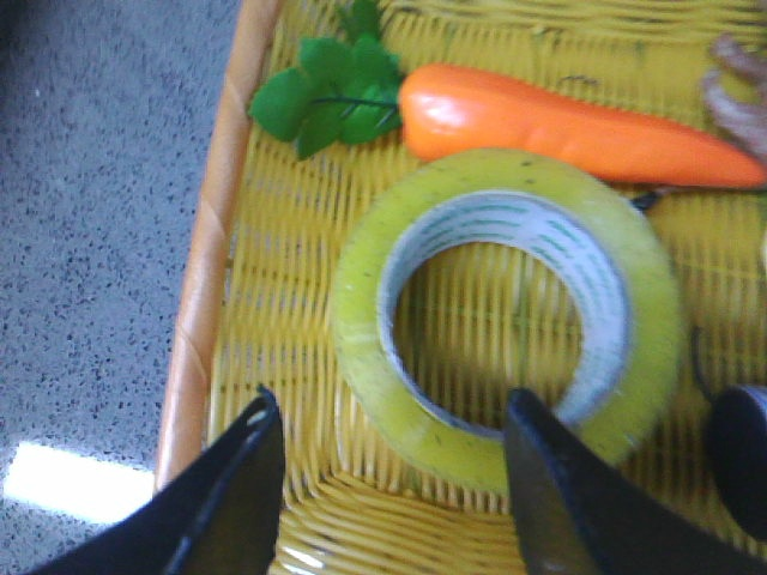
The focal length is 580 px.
[request] Does the orange carrot near 575,127 need to move down or up in the image so that it reaches the yellow basket near 228,240?
(1) up
(2) down
[reply] 2
[request] Along the horizontal axis of the image, is the yellow basket near 228,240 left or right of the orange carrot near 575,127?
(1) right
(2) left
[reply] 2
[request] Is the tape near 503,316 within 30 cm of the gripper's fingertips by straight-line distance?
(1) No
(2) Yes
[reply] 2
